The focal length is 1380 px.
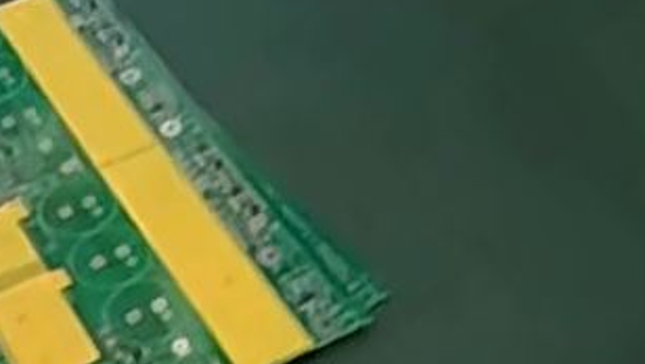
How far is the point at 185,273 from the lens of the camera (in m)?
0.510

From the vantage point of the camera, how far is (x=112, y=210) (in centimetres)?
53.3

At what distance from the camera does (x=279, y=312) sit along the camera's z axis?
0.493 metres

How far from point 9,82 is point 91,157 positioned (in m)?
0.065

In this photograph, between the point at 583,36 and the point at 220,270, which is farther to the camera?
the point at 583,36

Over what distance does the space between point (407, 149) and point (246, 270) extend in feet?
0.333

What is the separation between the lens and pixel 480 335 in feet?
1.654

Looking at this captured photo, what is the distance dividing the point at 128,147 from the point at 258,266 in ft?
0.279

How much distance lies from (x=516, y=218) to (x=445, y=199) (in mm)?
30

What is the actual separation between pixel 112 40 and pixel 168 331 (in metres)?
0.169

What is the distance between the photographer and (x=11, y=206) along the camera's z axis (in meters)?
0.532

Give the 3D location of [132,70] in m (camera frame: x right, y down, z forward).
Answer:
(-0.082, -0.048, 0.593)

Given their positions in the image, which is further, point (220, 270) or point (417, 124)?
point (417, 124)

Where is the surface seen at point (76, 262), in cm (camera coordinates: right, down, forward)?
(-9.1, 3.0, 51.1)

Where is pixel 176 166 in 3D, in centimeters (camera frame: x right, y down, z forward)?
(-5.8, -0.6, 55.1)

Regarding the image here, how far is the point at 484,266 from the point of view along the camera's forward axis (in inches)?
20.81

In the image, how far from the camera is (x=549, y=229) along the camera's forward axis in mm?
532

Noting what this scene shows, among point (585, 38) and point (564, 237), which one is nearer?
point (564, 237)

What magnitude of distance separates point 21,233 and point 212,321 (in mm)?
85

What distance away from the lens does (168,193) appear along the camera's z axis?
0.539 m

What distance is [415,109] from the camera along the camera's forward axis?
583 mm
